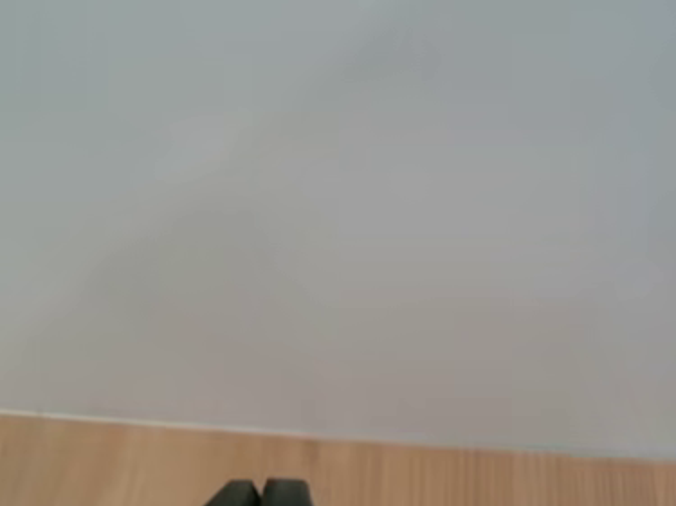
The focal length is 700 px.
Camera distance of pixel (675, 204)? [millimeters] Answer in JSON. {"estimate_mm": 277}
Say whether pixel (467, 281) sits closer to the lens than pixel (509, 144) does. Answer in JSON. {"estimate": false}
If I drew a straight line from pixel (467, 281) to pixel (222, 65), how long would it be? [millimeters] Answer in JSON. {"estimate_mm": 147}
